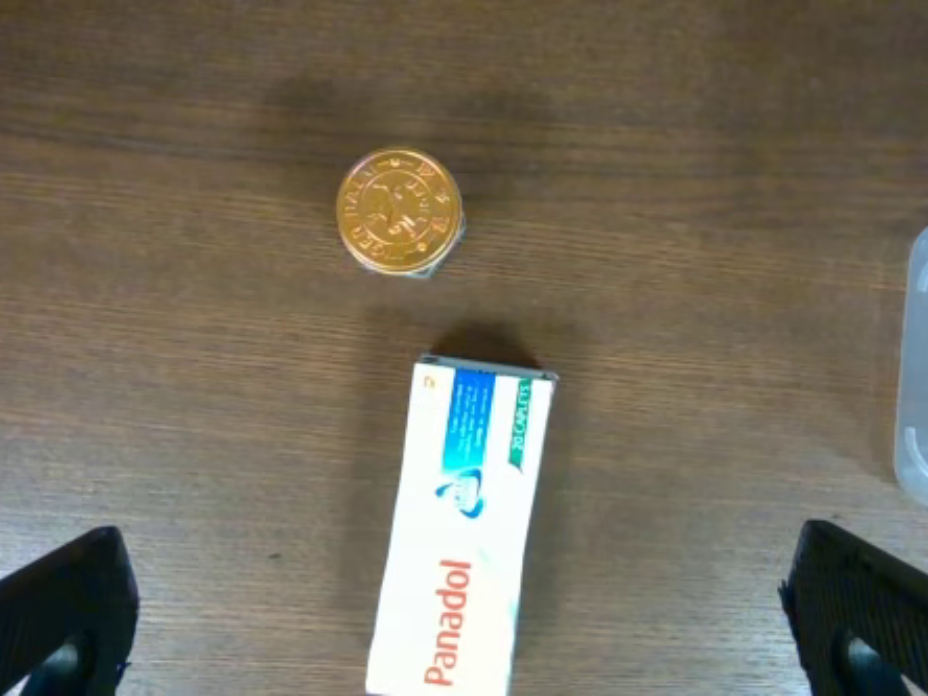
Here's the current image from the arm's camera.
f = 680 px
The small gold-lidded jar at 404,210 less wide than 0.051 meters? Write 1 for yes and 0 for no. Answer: 1
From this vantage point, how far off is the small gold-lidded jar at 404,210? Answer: approximately 21.3 centimeters
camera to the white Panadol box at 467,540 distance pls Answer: approximately 23.1 centimeters
